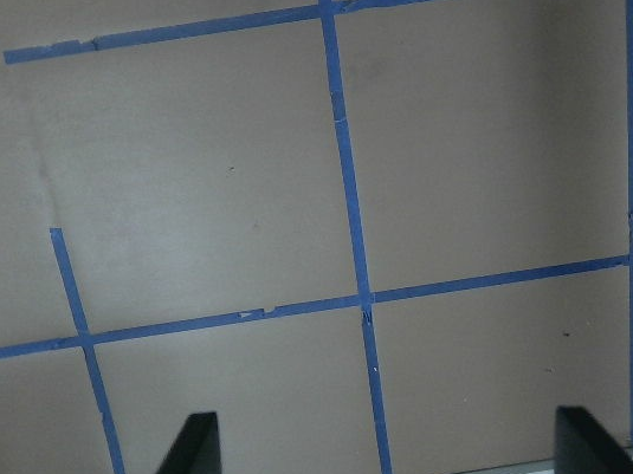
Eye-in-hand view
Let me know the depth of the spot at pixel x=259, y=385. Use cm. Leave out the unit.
50.3

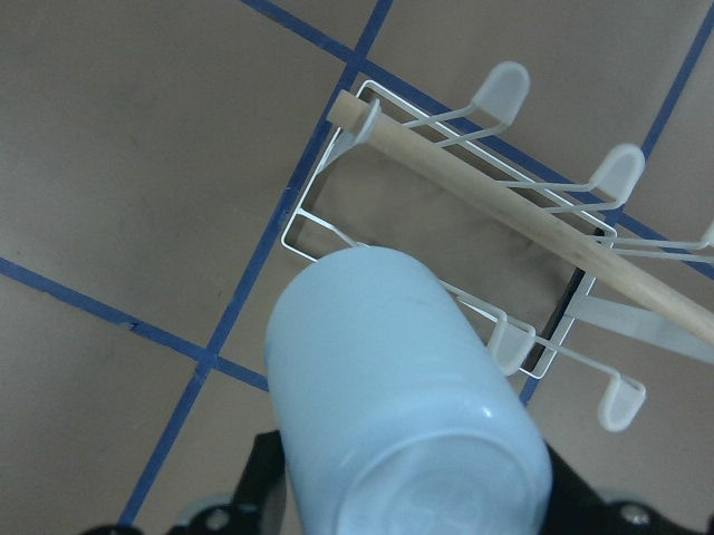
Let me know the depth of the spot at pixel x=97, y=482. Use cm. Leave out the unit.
40.4

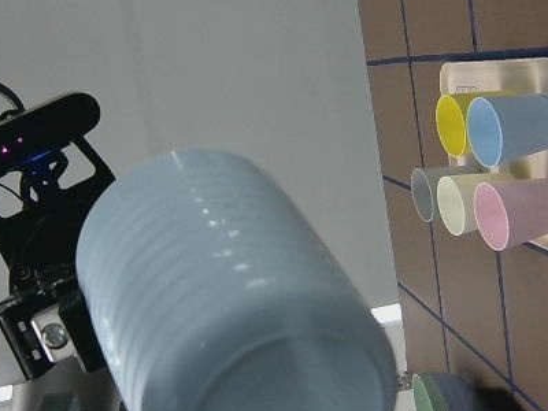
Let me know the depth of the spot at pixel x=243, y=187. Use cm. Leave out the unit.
19.8

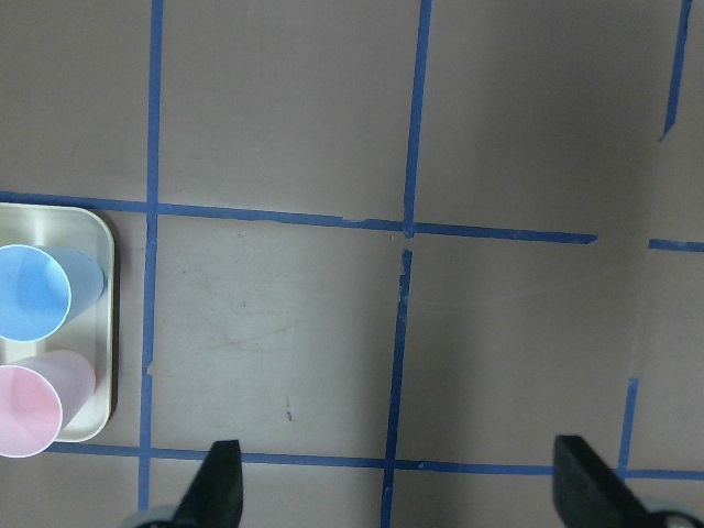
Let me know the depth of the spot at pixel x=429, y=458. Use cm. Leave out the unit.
51.6

